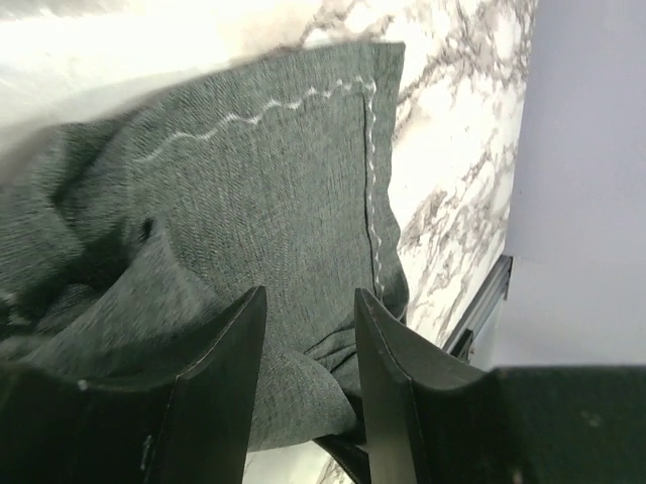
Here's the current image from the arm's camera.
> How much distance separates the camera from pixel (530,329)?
0.738 metres.
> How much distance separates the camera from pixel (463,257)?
0.470 metres.
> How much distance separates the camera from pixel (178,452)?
0.062 metres.
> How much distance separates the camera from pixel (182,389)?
0.061 metres.
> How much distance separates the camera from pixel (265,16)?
0.153 metres.
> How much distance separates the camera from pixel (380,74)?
0.222 metres.
